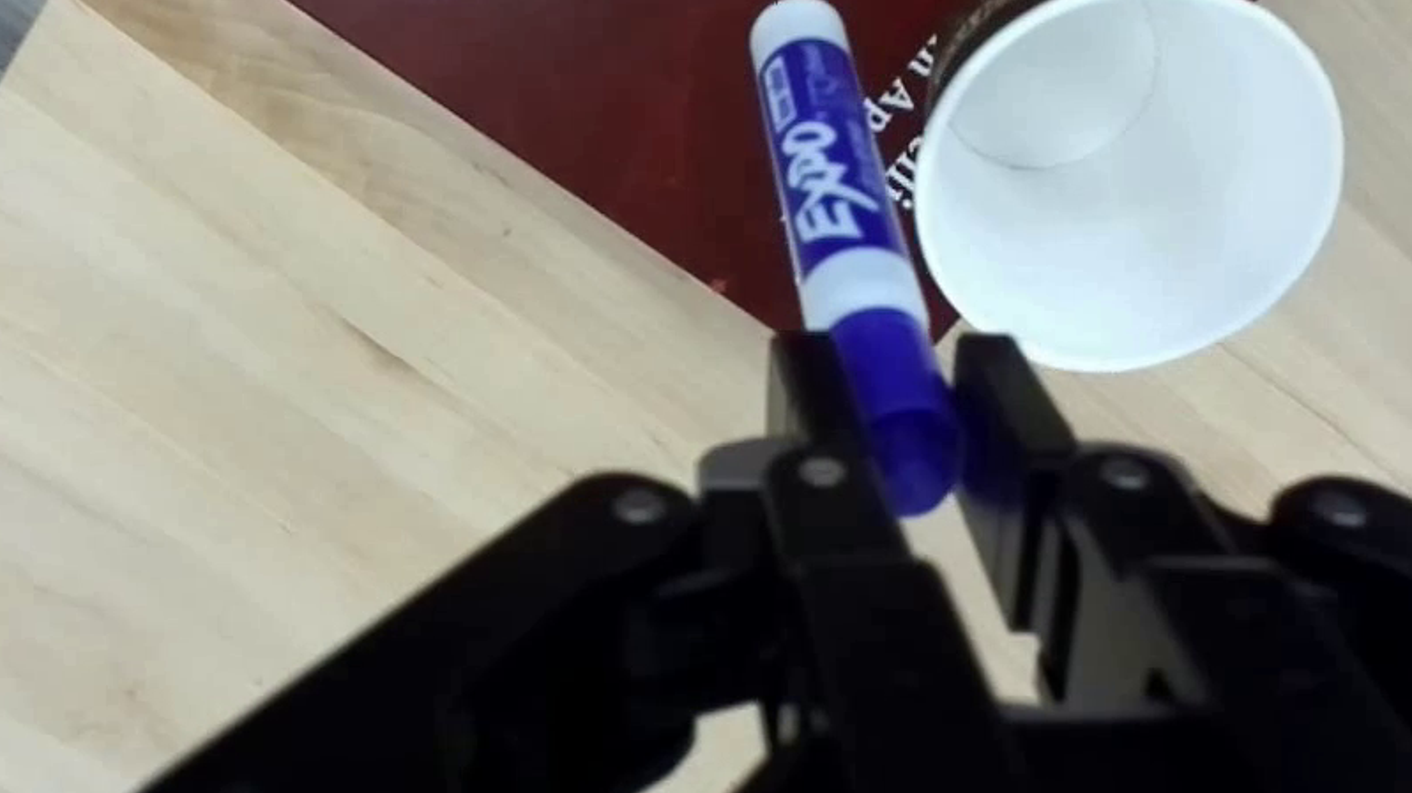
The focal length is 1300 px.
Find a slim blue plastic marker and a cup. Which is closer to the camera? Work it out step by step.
Slim blue plastic marker: at (859, 297), depth ≈ 17.9 cm
Cup: at (1126, 203), depth ≈ 33.8 cm
Comparison: 17.9 < 33.8
Closer to the camera: slim blue plastic marker
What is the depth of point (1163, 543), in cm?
11.7
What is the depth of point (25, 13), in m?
1.350
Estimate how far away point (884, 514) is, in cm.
12.1
